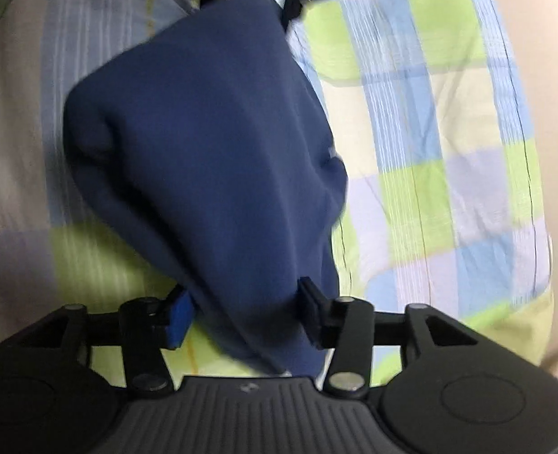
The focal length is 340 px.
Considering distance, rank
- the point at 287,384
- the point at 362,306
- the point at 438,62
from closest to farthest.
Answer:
the point at 287,384
the point at 362,306
the point at 438,62

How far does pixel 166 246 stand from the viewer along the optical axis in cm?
10.8

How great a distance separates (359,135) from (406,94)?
0.378ft

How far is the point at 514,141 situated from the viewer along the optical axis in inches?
19.13

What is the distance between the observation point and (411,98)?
1.666 feet

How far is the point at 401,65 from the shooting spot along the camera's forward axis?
498 mm

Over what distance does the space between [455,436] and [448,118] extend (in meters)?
0.575

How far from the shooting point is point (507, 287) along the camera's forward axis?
1.745ft

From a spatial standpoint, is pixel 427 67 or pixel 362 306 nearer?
pixel 362 306

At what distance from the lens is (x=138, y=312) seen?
0.089m

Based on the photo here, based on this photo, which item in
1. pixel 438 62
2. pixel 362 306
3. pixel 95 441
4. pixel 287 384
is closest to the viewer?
pixel 95 441

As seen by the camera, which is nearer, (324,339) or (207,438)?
(207,438)

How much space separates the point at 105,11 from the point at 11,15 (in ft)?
0.171

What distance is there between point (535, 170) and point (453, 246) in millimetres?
224

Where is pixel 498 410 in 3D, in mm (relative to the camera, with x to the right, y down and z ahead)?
(41, 34, 46)

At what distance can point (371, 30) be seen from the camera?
19.29 inches

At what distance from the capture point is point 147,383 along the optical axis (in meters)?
0.057

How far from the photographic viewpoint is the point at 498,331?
1.798ft

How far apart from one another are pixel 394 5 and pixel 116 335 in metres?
0.623

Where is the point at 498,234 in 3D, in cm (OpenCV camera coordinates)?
(40.2, 1.6, 52.3)

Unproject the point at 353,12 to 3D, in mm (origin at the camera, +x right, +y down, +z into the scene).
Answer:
(133, -365, 485)

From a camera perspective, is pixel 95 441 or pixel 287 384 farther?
pixel 287 384

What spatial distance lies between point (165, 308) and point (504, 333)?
691 millimetres
